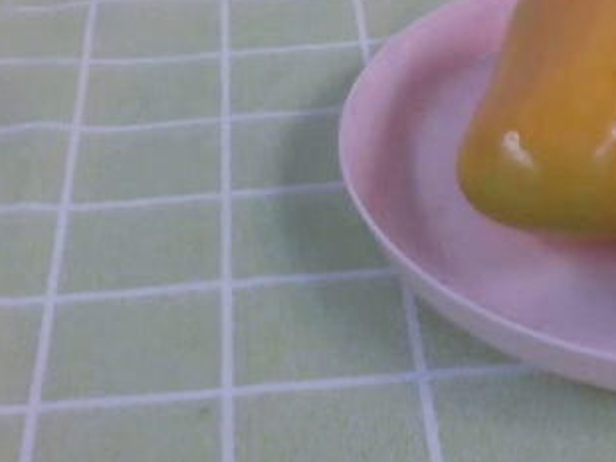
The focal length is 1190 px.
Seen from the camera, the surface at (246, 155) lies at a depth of 36.4 centimetres.
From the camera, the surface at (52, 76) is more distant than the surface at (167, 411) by 12.3 centimetres.
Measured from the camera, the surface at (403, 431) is 27.4 centimetres away.
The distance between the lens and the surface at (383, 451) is 26.9 centimetres.
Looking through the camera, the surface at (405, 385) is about 28.5 centimetres away.
